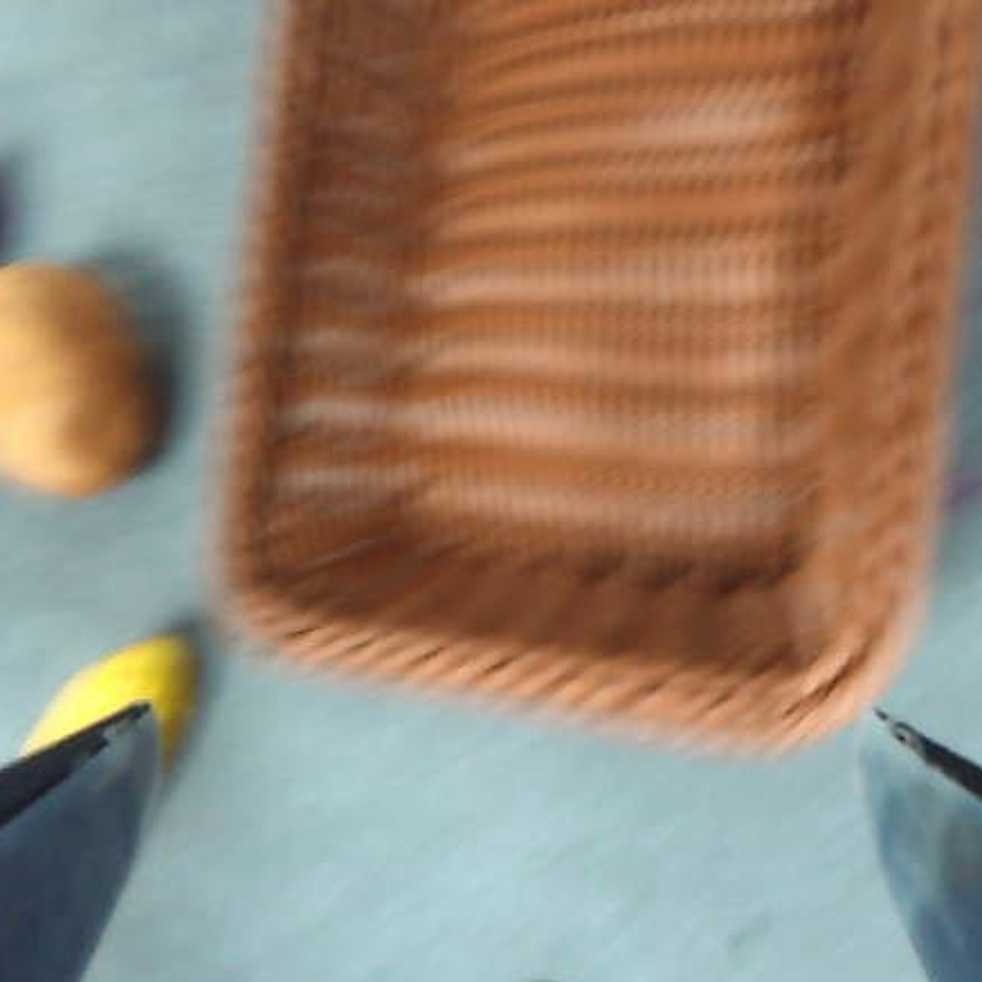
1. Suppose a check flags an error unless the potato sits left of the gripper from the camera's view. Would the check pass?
Yes
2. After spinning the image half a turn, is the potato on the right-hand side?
Yes
